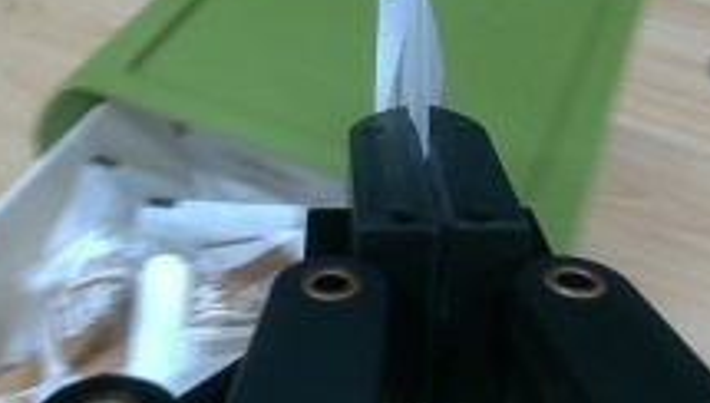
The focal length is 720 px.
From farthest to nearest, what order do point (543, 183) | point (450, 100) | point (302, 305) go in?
point (450, 100) → point (543, 183) → point (302, 305)

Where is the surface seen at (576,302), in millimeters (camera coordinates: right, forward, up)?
(21, 70, -10)

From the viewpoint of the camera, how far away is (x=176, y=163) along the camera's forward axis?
243mm

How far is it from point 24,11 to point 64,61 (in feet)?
0.190

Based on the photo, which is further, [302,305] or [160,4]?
[160,4]

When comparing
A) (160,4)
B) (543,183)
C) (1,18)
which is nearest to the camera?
(543,183)

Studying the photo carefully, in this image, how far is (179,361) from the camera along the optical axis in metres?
0.185

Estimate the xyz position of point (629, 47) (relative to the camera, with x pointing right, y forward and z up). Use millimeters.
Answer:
(76, 198, 43)

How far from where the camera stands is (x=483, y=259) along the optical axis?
0.078m

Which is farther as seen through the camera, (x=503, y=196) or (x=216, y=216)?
(x=216, y=216)

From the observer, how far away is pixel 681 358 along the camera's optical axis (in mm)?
63

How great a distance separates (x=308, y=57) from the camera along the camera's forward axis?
0.667ft

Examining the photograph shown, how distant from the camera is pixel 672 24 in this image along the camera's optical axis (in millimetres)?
399

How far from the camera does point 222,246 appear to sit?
0.211 m

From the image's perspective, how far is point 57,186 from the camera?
199 mm

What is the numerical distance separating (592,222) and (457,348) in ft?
0.840

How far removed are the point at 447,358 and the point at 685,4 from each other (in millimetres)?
396

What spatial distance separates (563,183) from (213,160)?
120mm

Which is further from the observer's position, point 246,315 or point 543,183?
point 246,315

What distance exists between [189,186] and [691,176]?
229 millimetres

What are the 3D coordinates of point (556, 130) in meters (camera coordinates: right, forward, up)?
(0.051, 0.183, 0.018)

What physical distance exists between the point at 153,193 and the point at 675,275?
0.213m

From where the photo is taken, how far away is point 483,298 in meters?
0.079
